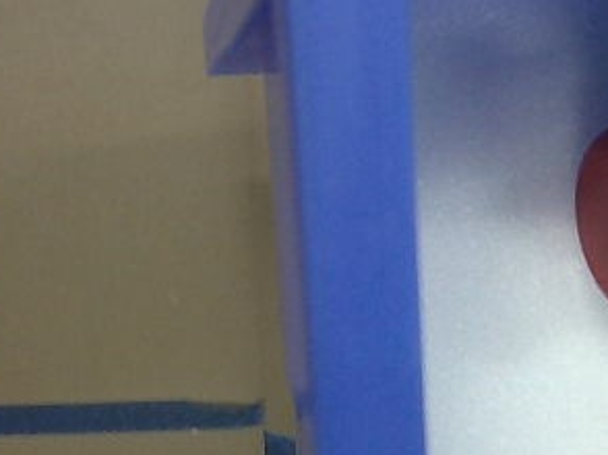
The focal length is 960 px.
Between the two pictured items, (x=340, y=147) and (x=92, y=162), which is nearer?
(x=340, y=147)

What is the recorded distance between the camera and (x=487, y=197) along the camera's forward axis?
22.8 centimetres

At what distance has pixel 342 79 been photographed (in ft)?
0.317

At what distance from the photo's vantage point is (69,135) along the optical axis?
0.970 ft

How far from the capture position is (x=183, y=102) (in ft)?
0.971

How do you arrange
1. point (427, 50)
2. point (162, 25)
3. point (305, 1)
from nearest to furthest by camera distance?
point (305, 1) → point (427, 50) → point (162, 25)

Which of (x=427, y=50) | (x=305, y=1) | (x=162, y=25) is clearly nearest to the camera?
(x=305, y=1)

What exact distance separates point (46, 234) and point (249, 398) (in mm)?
81

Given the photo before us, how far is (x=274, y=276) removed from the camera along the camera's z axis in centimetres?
29.9

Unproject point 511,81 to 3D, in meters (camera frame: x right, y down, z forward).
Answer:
(0.048, -0.034, 0.226)

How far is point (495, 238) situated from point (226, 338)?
105 millimetres

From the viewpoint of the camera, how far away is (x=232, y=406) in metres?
0.302

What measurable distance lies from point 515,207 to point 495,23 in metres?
0.043

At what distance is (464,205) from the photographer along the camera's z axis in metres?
0.228

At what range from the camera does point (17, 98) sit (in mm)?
295

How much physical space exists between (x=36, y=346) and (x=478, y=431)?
0.145 meters

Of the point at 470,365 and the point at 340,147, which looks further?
the point at 470,365

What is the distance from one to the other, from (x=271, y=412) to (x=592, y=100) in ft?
0.459

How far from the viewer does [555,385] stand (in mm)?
233

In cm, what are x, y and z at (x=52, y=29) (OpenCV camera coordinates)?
(-7.5, -5.9, 29.3)

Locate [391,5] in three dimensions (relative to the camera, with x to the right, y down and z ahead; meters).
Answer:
(0.009, -0.022, 0.097)

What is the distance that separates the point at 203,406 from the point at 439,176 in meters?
0.120
